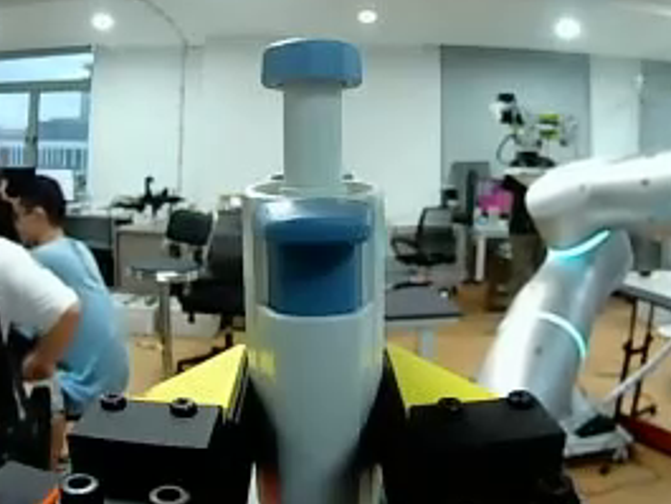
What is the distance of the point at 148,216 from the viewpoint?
168.55 inches

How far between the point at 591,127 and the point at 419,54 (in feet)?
6.768

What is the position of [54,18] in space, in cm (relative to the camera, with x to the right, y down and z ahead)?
(-248.9, -196.0, 393.2)

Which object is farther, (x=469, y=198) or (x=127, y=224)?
(x=469, y=198)

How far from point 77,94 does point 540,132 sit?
15.463 feet

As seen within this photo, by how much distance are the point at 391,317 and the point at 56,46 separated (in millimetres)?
5029

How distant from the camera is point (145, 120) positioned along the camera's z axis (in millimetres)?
5060

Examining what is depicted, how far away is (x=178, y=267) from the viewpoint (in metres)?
2.479

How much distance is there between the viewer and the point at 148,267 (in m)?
2.356

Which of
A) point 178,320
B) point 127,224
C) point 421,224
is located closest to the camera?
point 178,320

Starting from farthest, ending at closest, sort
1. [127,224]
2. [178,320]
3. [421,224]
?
[421,224] → [127,224] → [178,320]

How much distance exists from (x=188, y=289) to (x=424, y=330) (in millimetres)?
1488

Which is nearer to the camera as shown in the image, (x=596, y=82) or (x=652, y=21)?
(x=652, y=21)

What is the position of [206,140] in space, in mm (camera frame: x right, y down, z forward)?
(-1254, -1062, 5035)

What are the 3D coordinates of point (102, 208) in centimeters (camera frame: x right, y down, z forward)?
(-217.6, -34.5, 470.8)

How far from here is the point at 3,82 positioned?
16.415ft

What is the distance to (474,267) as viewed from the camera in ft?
16.668

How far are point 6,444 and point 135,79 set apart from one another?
4.730 meters

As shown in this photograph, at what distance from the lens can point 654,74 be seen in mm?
5208

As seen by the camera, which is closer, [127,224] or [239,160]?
[127,224]

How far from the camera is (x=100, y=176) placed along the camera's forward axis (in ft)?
16.756

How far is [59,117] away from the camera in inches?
198.58

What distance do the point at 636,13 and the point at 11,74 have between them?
6380 mm
